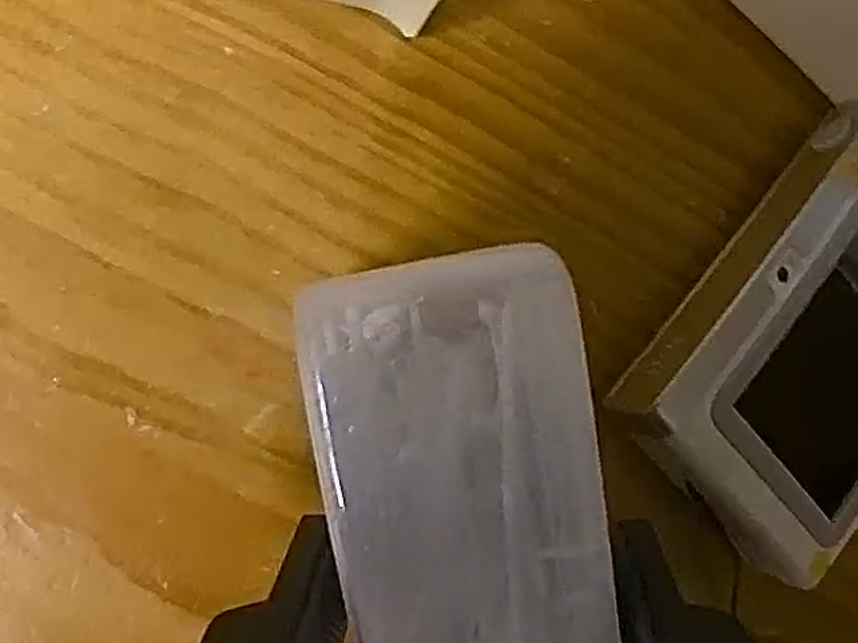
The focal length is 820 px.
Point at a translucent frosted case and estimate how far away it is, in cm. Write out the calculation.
Location: (468, 560)
Edges: (344, 600), (611, 551)
Apparent span = sqrt((611 - 344)^2 + (600 - 551)^2) = 271 px
True span ≈ 3.3 cm
Depth = focal length * true span / apparent span = 820 * 3.3 / 271 = 10.0 cm
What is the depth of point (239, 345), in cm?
13.9
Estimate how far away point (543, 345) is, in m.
0.097
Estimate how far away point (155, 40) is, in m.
0.132
